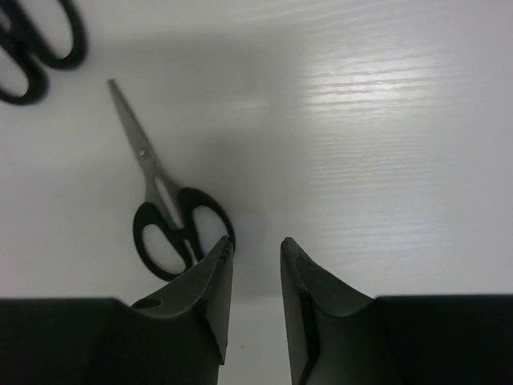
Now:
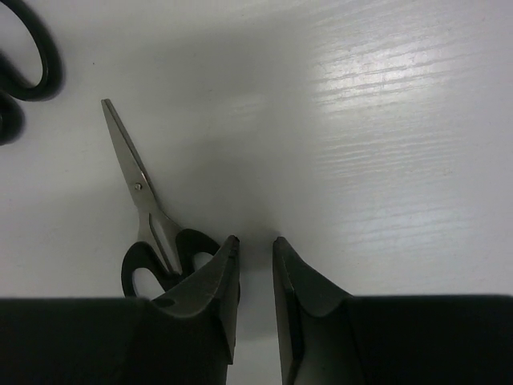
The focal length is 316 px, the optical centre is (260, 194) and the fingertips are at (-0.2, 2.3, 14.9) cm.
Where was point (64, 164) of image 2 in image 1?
[79, 128]
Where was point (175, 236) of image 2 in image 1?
[177, 195]
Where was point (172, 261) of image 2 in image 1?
[176, 218]
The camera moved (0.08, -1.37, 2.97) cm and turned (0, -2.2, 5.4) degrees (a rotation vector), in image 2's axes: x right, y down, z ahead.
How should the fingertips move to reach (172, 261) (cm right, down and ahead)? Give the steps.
In image 1: (176, 218)
Lens distortion: small
Corrected for the turn = (176, 218) rotated by (0, 2.2, -5.4) degrees = (191, 225)
Disparity in y = 225 − 261 = -36 px
Pixels from centre = 225 − 194 = 31 px
Depth = (focal length × move down − pixels from centre × move ahead) / disparity = (316 × (-1.37) − 31 × 2.97) / (-36) = (-432.92 − 92.07) / (-36) = -524.99 / (-36) = 14.6 cm
Right of the camera = (x − centre x) × depth / focal length = (172 − 260) × 14.6 / 316 = -4.1 cm
Down from the camera = (y − centre y) × depth / focal length = (261 − 194) × 14.6 / 316 = 3.1 cm
Offset = (right, down, depth) − fingertips = (-4.1, 3.1, 14.6) − (-0.2, 2.3, 14.9) = (-3.9, 0.8, -0.3) cm
Would the fingertips close on that exact spot? maybe
